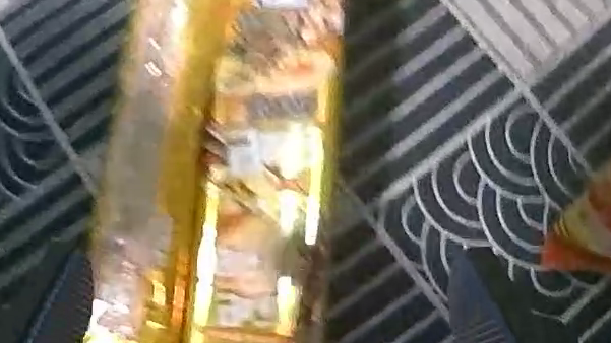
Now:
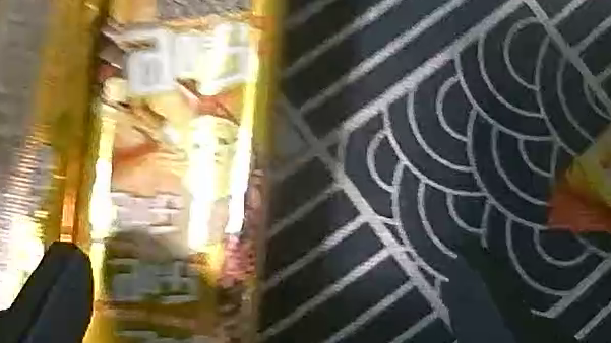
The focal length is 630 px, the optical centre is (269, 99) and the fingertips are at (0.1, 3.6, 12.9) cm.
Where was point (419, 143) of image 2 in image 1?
[441, 206]
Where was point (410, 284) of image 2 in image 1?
[435, 313]
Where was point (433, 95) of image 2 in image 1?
[451, 170]
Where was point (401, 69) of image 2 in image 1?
[426, 149]
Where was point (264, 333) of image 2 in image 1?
out of view
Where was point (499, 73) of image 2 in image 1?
[502, 150]
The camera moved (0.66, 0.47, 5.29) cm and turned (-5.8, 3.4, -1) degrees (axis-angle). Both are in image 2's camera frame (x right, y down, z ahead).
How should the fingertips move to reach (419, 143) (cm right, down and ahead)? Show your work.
Match in image 1: (441, 206)
Lens distortion: too large to triangulate
Estimated depth ≈ 15.9 cm
Right of the camera = (x - centre x) * depth / focal length = (419 - 269) * 15.9 / 630 = 3.8 cm
Down from the camera = (y - centre y) * depth / focal length = (143 - 99) * 15.9 / 630 = 1.1 cm
From the fingertips = (right, down, depth) - fingertips = (3.8, 1.1, 15.9) - (0.1, 3.6, 12.9) = (3.7, -2.5, 3.0) cm
Between the fingers? no
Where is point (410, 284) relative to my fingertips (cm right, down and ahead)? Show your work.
Match in image 1: (435, 313)
Lens distortion: too large to triangulate
Estimated depth ≈ 15.2 cm
Right of the camera ≈ 3.6 cm
Down from the camera ≈ 4.7 cm
From the fingertips = (right, down, depth) - fingertips = (3.6, 4.7, 15.2) - (0.1, 3.6, 12.9) = (3.5, 1.1, 2.3) cm
Between the fingers? no
